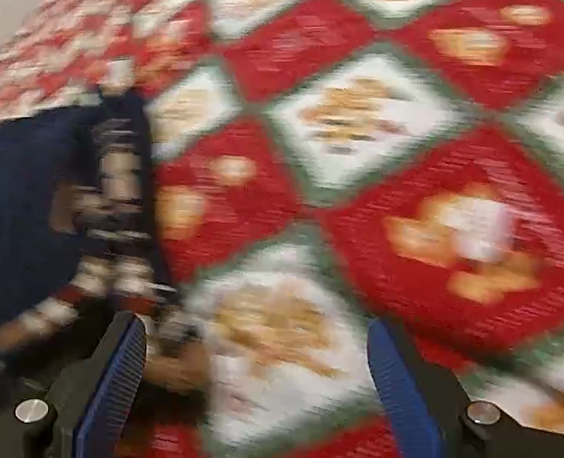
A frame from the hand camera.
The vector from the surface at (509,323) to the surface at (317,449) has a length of 8 centimeters.
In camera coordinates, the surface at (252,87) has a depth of 29 centimeters.
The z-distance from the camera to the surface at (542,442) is 7 centimeters.
